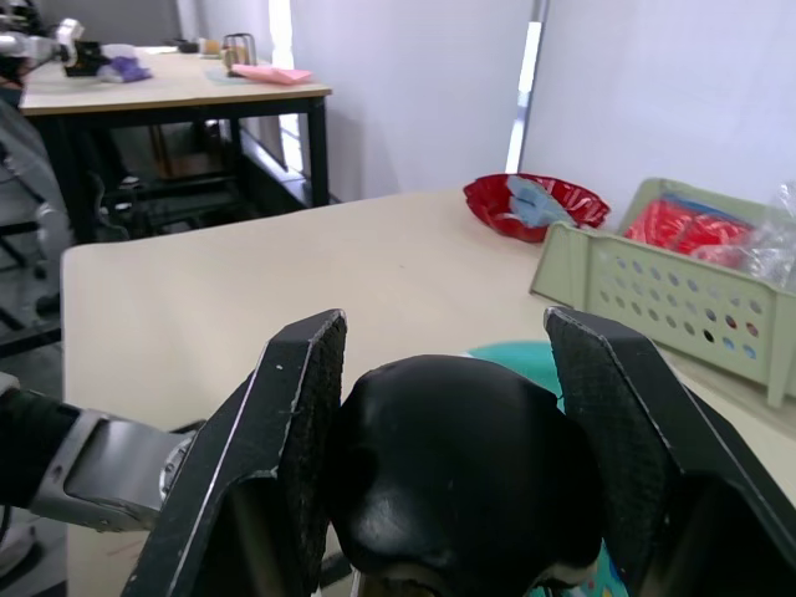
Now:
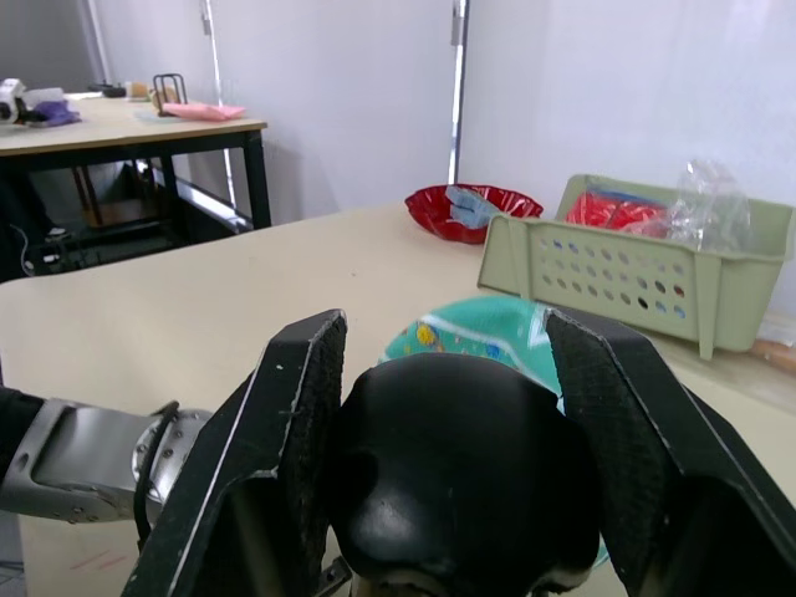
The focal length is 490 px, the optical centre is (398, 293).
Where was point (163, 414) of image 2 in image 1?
[193, 432]
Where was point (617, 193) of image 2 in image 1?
[695, 203]
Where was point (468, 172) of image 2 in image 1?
[534, 157]
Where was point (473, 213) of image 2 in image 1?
[534, 208]
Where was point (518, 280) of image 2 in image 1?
[573, 293]
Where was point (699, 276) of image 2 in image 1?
[778, 317]
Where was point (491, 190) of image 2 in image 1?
[556, 184]
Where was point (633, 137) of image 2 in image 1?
[722, 140]
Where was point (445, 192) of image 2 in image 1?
[507, 182]
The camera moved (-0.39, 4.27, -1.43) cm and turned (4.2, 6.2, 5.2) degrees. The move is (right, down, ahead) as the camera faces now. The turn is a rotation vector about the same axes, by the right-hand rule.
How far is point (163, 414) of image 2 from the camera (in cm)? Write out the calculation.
Same point in image 1: (193, 432)
Lens distortion: small
With the camera's turn undone = (193, 432) rotated by (-4.2, -6.2, -5.2) degrees = (138, 503)
Shift in y = 503 - 414 = 89 px
Pixels from centre = 503 - 293 = 210 px
Depth = (focal length × move down - pixels from centre × move ahead) / shift = (490 × 4.27 - 210 × (-1.43)) / 89 = (2092.3 - (-300.3)) / 89 = 2392.6 / 89 = 26.9 cm
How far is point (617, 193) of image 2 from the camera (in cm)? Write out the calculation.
Same point in image 1: (695, 203)
Lens distortion: small
With the camera's turn undone = (695, 203) rotated by (-4.2, -6.2, -5.2) degrees = (617, 221)
Shift in y = 221 - 193 = 28 px
Pixels from centre = 221 - 293 = -72 px
Depth = (focal length × move down - pixels from centre × move ahead) / shift = (490 × 4.27 - (-72) × (-1.43)) / 28 = (2092.3 - 102.96) / 28 = 1989.34 / 28 = 71.0 cm
